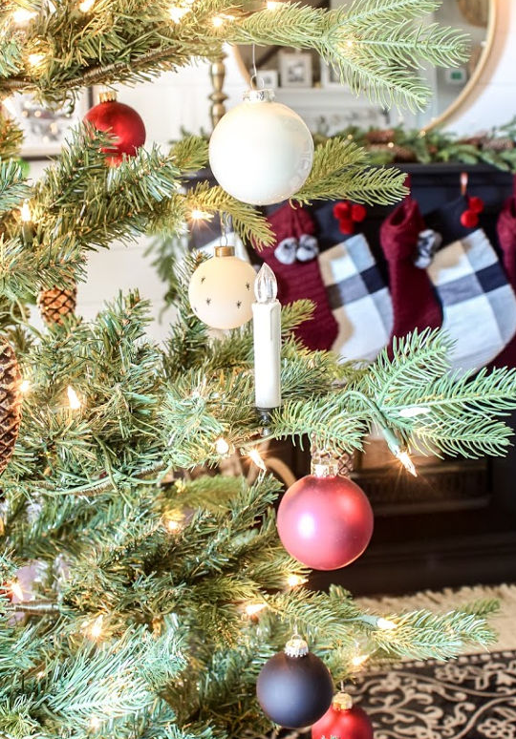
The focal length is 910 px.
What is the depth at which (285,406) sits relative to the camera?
2.37 ft

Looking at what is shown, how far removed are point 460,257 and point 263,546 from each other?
147cm

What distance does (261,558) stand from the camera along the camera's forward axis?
3.14ft

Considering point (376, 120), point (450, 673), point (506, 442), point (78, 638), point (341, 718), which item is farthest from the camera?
point (376, 120)

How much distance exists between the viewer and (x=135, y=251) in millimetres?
2339

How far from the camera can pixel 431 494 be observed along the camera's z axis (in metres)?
2.48

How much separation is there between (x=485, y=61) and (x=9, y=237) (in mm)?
1973

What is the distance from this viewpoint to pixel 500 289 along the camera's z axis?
2.26 meters

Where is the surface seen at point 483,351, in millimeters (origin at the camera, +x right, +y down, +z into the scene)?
(567, -45, 2279)

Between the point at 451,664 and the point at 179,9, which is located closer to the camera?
the point at 179,9

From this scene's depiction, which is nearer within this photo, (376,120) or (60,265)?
(60,265)

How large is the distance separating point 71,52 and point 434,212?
1.70 m

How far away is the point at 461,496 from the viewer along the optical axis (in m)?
2.51

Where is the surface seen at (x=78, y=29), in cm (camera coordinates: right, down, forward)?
(-14, -27, 71)

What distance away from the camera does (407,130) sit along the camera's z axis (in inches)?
95.8

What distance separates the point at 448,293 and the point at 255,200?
165 centimetres

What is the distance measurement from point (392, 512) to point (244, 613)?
157cm

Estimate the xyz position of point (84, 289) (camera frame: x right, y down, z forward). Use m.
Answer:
(-0.45, -0.21, 2.34)

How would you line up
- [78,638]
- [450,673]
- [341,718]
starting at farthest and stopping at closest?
1. [450,673]
2. [341,718]
3. [78,638]

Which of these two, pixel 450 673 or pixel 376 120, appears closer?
pixel 450 673

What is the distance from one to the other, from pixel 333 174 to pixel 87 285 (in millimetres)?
1528

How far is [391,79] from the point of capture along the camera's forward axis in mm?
647

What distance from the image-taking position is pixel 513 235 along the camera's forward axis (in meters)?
2.24
